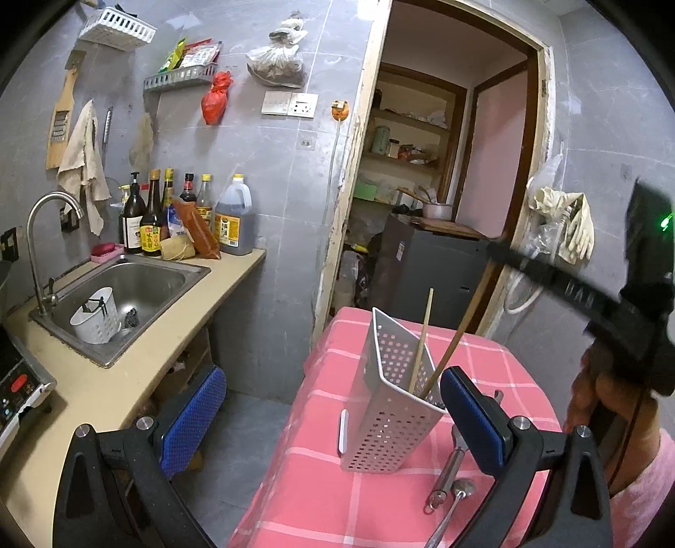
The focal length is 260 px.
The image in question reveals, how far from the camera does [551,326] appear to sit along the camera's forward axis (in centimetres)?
70.1

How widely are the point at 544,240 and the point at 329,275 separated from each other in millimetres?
786

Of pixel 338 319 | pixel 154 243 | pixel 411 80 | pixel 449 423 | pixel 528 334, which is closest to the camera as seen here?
pixel 449 423

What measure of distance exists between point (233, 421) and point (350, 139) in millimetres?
1209

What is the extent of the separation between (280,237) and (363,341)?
0.50 m

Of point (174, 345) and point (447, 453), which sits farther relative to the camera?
point (174, 345)

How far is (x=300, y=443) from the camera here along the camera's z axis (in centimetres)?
28.2

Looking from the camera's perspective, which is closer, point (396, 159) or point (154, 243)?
point (154, 243)

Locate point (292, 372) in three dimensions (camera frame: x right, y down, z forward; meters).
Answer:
(-0.179, 0.343, 1.089)

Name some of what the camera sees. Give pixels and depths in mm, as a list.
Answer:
- metal spoon (457, 497): 210 mm
- pink checked table (320, 484): 232 mm
- steel-handled utensil (446, 471): 243 mm
- pale chopstick (422, 337): 296 mm

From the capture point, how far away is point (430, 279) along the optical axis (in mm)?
1258

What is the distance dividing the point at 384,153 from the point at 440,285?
117.6cm

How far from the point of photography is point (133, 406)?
24.4cm

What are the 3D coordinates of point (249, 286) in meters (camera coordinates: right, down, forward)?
(-0.308, -0.024, 0.919)

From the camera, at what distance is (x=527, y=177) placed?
0.73 metres

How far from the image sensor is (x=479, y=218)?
1389 mm

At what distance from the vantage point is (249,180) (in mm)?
758

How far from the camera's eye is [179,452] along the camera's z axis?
63 millimetres
